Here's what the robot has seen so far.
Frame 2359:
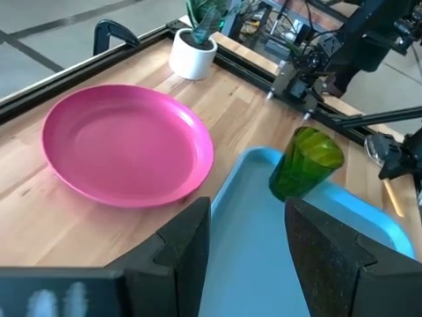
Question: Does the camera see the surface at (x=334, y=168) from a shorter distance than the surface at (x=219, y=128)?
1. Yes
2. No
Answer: 1

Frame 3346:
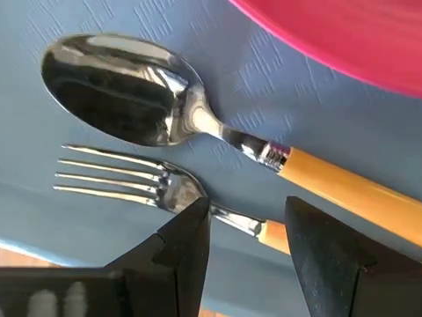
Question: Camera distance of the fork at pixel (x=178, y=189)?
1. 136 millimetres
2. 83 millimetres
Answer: 1

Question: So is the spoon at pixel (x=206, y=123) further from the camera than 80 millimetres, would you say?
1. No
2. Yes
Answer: 2

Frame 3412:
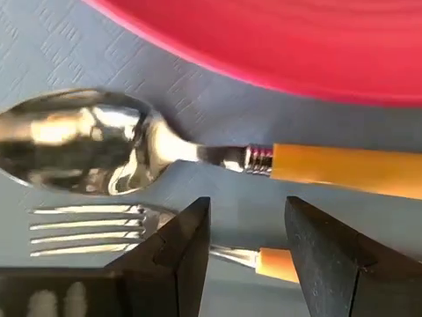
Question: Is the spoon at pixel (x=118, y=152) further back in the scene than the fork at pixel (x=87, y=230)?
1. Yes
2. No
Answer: 2

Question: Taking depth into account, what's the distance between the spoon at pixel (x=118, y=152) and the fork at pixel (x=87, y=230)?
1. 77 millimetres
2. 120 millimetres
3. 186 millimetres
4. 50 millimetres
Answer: 4

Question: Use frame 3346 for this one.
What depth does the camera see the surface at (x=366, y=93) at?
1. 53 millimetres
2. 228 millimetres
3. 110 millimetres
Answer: 3

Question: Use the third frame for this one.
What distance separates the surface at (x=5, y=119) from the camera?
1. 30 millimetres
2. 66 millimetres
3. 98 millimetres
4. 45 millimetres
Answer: 3

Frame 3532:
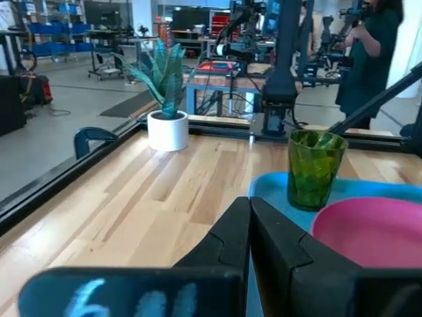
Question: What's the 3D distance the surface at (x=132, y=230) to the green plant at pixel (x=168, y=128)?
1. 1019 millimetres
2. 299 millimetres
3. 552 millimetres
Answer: 2

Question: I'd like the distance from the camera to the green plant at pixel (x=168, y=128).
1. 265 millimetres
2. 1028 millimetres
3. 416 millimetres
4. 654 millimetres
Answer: 4

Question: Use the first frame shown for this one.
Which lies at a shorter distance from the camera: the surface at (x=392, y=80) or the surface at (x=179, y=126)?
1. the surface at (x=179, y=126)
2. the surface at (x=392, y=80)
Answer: 1

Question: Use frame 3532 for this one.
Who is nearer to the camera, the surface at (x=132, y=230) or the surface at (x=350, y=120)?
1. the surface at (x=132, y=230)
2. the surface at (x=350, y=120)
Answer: 1

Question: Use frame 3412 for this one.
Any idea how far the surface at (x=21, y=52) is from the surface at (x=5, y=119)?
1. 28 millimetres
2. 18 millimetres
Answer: 1

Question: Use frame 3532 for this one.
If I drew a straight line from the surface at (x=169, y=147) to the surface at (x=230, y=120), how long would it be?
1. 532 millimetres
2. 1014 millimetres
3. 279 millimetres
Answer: 3

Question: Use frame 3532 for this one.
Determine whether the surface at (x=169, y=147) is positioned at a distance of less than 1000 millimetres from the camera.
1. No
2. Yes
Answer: 2

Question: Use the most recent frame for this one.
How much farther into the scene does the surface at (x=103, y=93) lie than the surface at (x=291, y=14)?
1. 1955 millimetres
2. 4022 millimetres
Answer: 2

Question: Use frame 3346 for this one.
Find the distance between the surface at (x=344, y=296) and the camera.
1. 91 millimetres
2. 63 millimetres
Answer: 2

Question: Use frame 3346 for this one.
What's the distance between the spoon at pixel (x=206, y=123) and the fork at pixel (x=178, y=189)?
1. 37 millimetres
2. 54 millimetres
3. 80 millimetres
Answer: 1

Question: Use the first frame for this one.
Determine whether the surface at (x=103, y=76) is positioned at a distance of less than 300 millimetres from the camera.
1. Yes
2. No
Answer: 2

